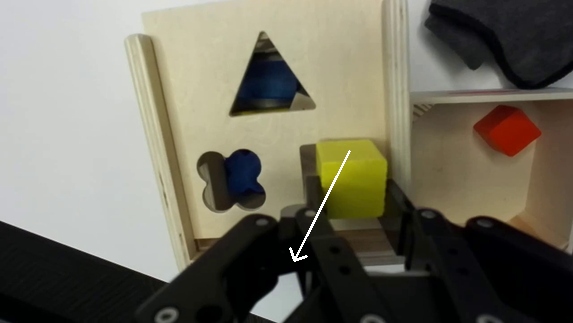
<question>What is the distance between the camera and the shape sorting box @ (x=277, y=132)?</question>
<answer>18.4 cm</answer>
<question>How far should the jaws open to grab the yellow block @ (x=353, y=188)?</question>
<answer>3.2 cm</answer>
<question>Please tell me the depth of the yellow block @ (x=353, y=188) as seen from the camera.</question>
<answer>15.7 cm</answer>
